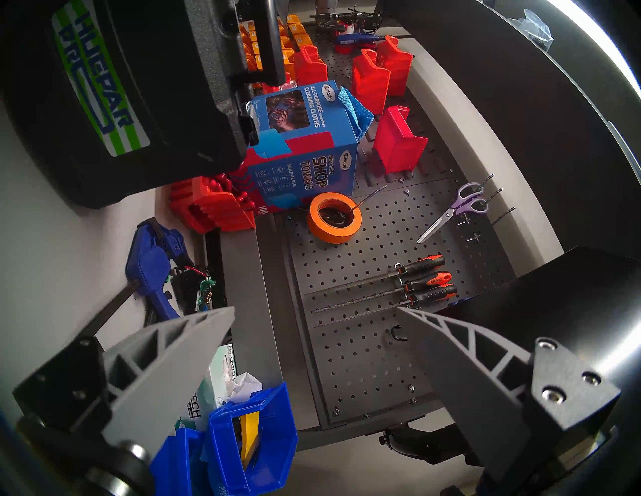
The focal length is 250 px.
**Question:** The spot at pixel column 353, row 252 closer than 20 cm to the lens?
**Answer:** No

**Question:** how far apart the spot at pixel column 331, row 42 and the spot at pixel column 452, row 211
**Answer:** 86.0 cm

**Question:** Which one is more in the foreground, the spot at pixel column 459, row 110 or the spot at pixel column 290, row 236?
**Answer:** The spot at pixel column 290, row 236

